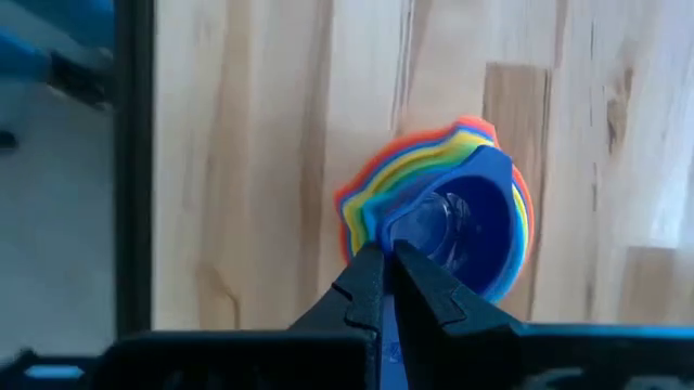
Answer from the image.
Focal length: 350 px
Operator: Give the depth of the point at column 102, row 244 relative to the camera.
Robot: The depth is 34.7 inches.
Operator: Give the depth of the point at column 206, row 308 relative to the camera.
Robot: The depth is 8.1 inches.
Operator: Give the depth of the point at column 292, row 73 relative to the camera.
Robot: The depth is 7.7 inches.
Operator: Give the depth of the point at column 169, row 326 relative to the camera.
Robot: The depth is 8.1 inches.
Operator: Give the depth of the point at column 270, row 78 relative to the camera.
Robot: The depth is 7.7 inches.
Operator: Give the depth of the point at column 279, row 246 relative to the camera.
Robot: The depth is 8.0 inches.
